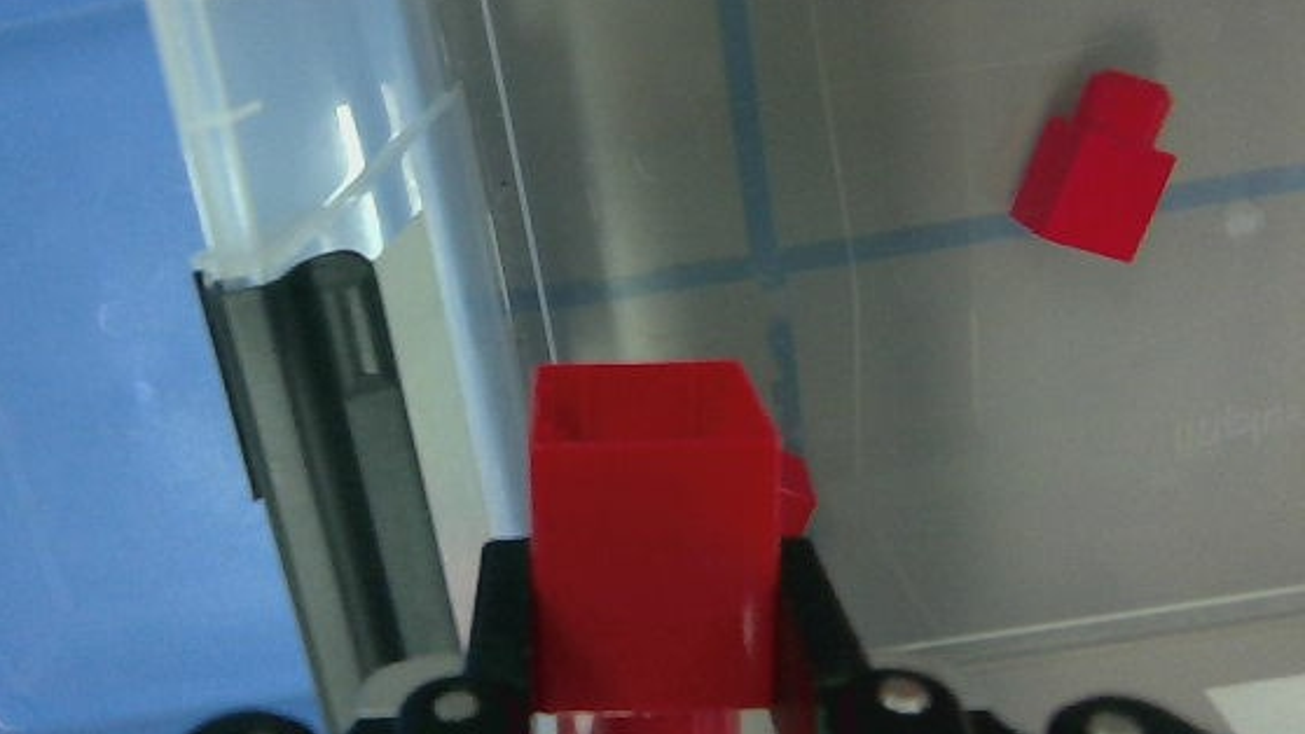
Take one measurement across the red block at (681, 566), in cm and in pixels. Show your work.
Actual size ≈ 3.1 cm
Opposite edges: (532, 566), (779, 566)
Apparent size = 779 - 532 = 247 px
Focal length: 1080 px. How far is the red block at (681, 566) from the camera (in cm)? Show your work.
Distance = focal length · actual size / apparent size = 1080 · 3.1 / 247 = 13.6 cm
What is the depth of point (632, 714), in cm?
14.1
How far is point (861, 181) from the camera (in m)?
0.373
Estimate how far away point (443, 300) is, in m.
0.327
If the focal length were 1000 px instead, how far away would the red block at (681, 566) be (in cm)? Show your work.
Distance = focal length · actual size / apparent size = 1000 · 3.1 / 247 = 12.6 cm
